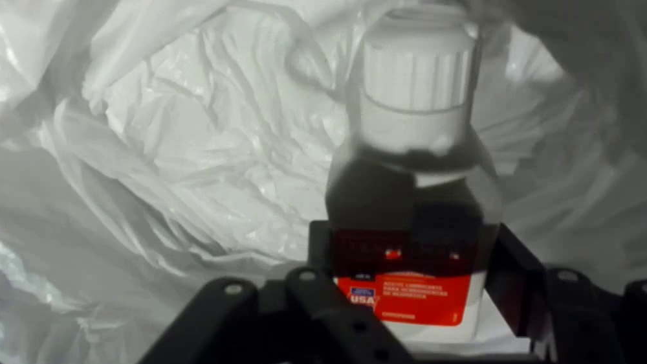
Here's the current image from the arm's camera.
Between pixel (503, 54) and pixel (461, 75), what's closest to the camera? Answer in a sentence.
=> Comparing pixel (503, 54) and pixel (461, 75), the smaller distance from the camera belongs to pixel (461, 75).
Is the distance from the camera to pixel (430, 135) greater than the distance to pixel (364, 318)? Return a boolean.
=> true
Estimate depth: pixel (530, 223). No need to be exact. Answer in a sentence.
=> Relative to the camera, pixel (530, 223) sits at a depth of 19 cm.
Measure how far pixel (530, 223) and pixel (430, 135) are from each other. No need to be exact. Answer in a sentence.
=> Between pixel (530, 223) and pixel (430, 135), the distance is 7 cm.
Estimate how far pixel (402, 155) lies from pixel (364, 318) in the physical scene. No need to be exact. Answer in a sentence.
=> The 3D distance between pixel (364, 318) and pixel (402, 155) comes to 6 cm.
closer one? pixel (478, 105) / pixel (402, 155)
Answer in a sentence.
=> Looking at pixel (478, 105) and pixel (402, 155), the camera sits closer to pixel (402, 155).
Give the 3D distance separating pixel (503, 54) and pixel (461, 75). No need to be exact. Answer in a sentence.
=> A straight line from pixel (503, 54) to pixel (461, 75) would be 5 cm long.
